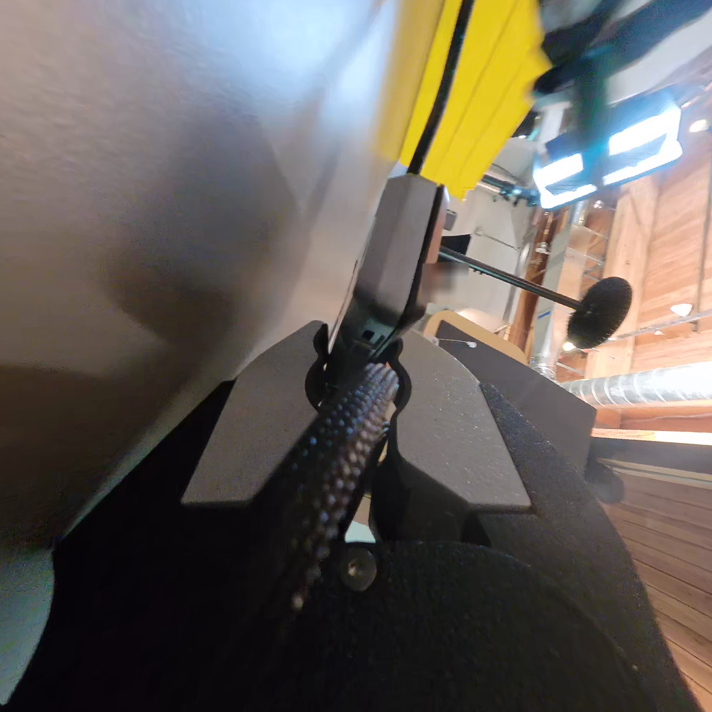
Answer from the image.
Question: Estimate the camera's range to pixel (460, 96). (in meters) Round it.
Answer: ~0.30 m

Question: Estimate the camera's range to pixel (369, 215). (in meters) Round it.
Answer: ~0.35 m

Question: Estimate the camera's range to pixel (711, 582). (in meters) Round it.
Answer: ~2.08 m

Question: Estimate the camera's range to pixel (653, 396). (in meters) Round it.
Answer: ~2.06 m

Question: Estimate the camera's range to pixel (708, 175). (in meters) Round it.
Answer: ~3.11 m

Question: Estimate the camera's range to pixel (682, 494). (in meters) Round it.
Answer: ~2.40 m

